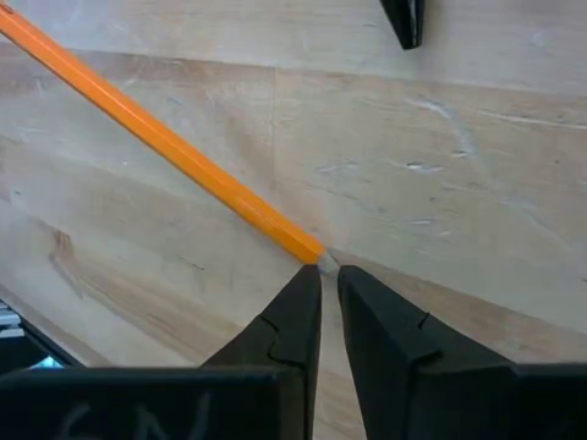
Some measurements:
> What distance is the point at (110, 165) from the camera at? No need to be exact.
It's roughly 16 cm from the lens.
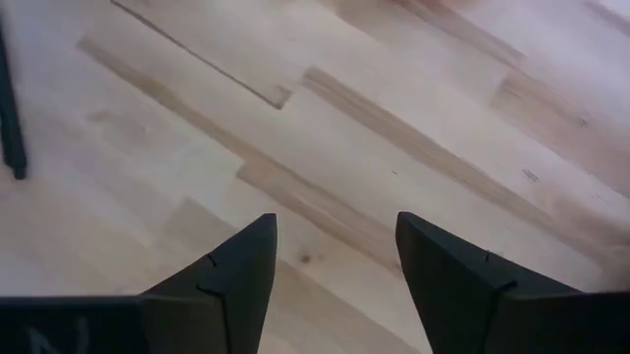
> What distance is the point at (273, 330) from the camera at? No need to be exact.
It's roughly 21 cm from the lens.
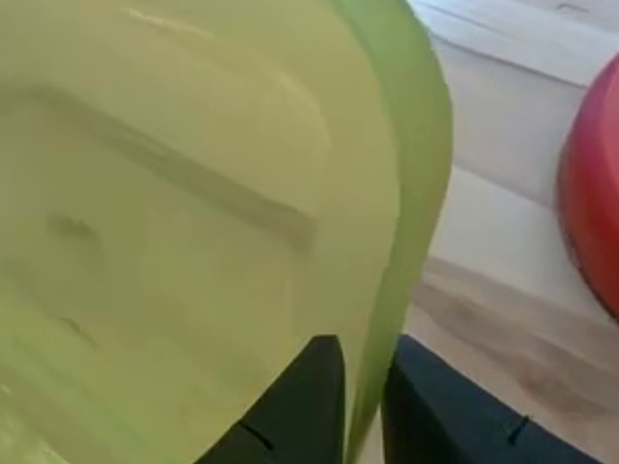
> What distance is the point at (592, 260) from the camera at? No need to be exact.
It's roughly 21 cm from the lens.
